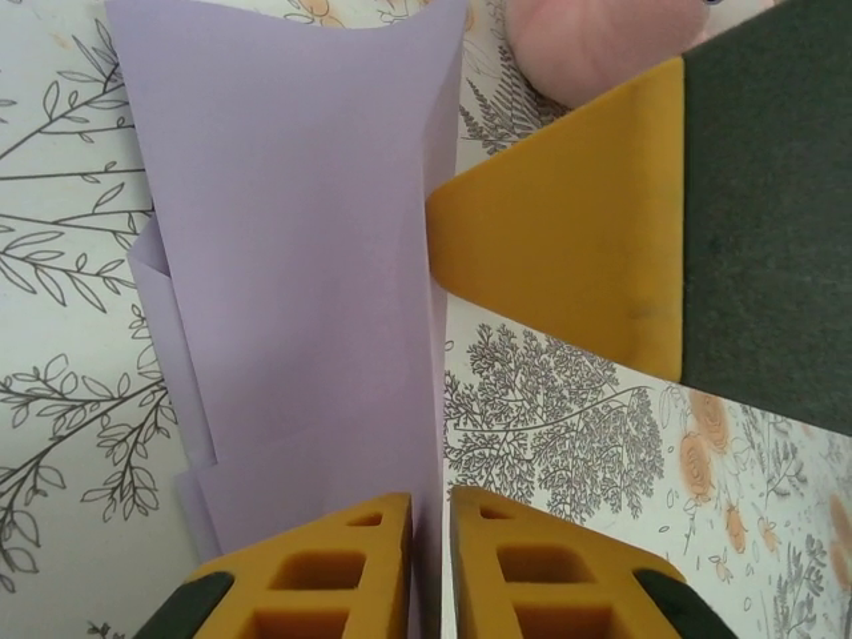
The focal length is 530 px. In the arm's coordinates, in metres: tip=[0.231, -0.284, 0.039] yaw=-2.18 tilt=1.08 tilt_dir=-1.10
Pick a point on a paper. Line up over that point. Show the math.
Paper: pixel (300, 306)
Going straight down, the gripper lands at: (335, 526)
Gap right in the picture ≈ -0.023 m
Gap up in the picture ≈ 0.040 m
Picture right, in the arm's axes = (cos(yaw), sin(yaw)) = (cos(-2.18), sin(-2.18)) = (-0.572, -0.820)
Picture up, in the arm's axes = (-sin(yaw), cos(yaw)) = (0.820, -0.572)
Move = gap right · picture right + gap up · picture up = -0.023 · (-0.572, -0.820) + 0.040 · (0.820, -0.572) = (0.046, -0.004) m
Target = tip + move = (0.231, -0.284) + (0.046, -0.004) = (0.277, -0.288) m
Distance to move = √(0.046² + (-0.004)²) = 0.046 m
Lined up already (within 0.02 m)? 0.046 ≥ 0.02, so no
